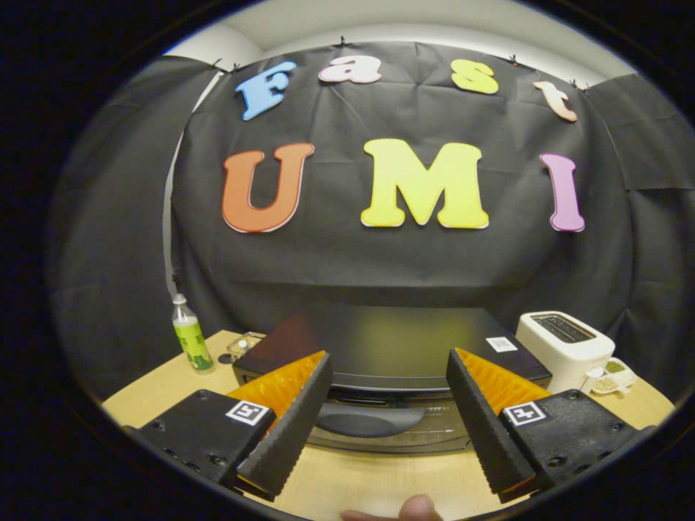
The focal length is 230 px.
Operator: For the log: distance between the spot at pixel (482, 295) and the spot at pixel (270, 151) (centimetres)? Return JSON.
Robot: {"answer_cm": 78.8}
Operator: I need to know which of the spot at pixel (405, 327) and the spot at pixel (482, 295) is farther from the camera. Return JSON.
Robot: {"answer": "spot at pixel (482, 295)"}
Operator: Depth to the spot at pixel (491, 299), please. Use centimetres. Return JSON.
Robot: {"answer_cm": 53.3}
Operator: Depth order question: does the spot at pixel (270, 151) come after the spot at pixel (502, 207) going away from the camera? Return JSON.
Robot: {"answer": true}
Operator: How far away from the viewer does the spot at pixel (394, 320) sit (centimetres)? Return JSON.
Robot: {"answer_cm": 32.6}
Operator: Let me check the distance from the spot at pixel (502, 207) to the spot at pixel (491, 299). Use centimetres. Return JSON.
Robot: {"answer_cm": 30.3}
